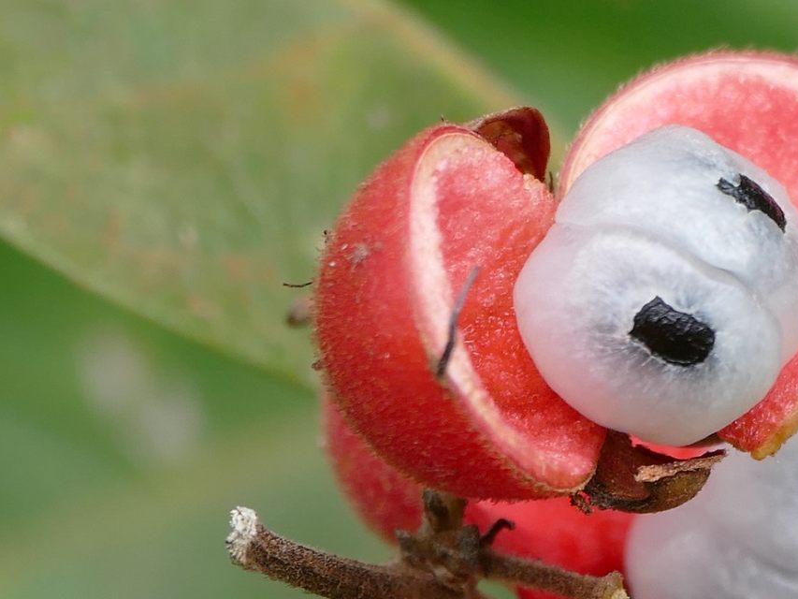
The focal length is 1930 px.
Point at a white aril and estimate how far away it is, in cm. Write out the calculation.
Position in the image: (669, 287)
Endpoints: (593, 420), (744, 157)
Apparent size = √((744 − 593)² + (420 − 157)²) = 303 px
True size ≈ 1.0 cm
Distance from the camera = focal length × true size / apparent size = 1930 × 1.0 / 303 = 6.4 cm
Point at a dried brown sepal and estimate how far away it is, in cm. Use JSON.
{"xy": [644, 477], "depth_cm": 6.8}
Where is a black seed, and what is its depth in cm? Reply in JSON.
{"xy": [673, 334], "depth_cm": 6.5}
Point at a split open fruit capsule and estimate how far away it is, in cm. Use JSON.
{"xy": [624, 272], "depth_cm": 6.5}
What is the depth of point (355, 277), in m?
0.065
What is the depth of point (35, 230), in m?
0.094
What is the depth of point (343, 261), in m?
0.066
